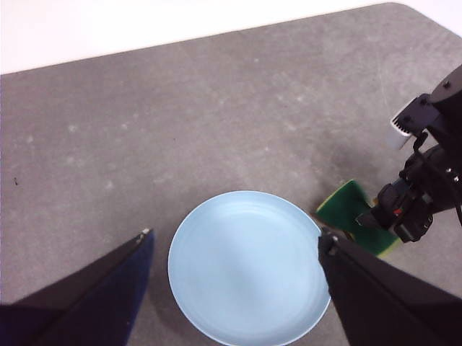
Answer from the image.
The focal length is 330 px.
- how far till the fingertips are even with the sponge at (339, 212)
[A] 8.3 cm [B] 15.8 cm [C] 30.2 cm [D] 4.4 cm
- [C]
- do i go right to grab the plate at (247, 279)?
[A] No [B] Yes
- [B]
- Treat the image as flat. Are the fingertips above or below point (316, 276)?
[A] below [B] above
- [B]
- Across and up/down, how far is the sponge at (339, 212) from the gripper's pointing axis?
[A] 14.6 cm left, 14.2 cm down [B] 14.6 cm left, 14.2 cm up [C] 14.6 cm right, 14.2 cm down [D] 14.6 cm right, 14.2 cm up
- [C]
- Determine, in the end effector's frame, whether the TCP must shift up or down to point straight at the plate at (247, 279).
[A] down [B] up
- [A]
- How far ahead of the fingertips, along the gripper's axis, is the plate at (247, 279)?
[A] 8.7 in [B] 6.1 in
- [A]
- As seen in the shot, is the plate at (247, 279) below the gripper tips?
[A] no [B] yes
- [B]
